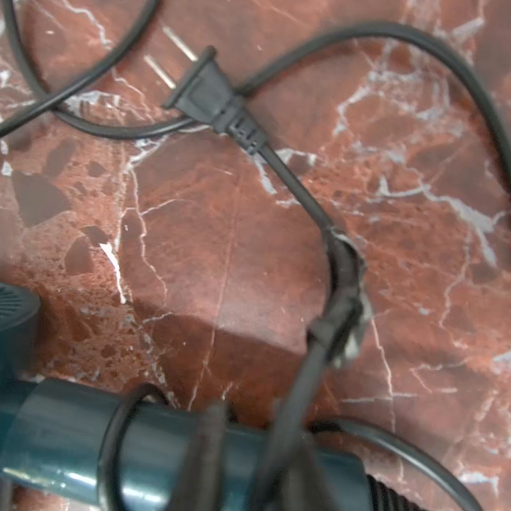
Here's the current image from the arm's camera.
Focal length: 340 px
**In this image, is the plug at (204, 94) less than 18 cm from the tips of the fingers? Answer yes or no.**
yes

